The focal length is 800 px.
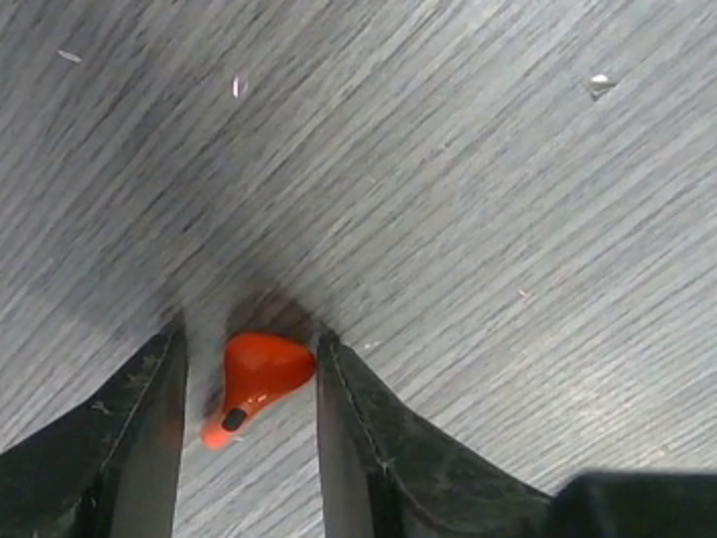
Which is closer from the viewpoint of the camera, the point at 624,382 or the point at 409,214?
the point at 409,214

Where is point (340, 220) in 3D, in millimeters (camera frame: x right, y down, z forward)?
(-3, -8, 133)

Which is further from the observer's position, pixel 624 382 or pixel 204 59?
pixel 624 382

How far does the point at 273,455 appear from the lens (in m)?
0.167

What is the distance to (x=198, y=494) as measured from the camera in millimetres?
173

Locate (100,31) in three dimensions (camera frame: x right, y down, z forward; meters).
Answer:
(-0.037, -0.034, 0.109)

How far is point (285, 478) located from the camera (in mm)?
172

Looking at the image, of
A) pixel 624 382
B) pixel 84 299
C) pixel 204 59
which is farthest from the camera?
pixel 624 382

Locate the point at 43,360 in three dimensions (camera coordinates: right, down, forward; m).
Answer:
(-0.060, 0.017, 0.145)

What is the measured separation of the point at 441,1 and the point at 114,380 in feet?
0.233

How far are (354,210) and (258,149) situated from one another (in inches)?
0.76

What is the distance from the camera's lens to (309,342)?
0.149m

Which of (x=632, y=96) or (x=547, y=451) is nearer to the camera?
(x=632, y=96)

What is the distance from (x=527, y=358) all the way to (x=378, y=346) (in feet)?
0.094

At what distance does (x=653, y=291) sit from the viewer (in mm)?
149

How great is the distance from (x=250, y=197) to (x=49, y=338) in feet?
0.159

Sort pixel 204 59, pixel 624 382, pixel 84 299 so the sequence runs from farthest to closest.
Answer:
1. pixel 624 382
2. pixel 84 299
3. pixel 204 59

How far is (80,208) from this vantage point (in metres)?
0.126

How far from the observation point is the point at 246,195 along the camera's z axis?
128 mm

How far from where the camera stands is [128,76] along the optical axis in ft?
0.373

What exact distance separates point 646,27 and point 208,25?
6.3 centimetres

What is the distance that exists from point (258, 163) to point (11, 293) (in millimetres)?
51

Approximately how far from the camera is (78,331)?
0.466 feet
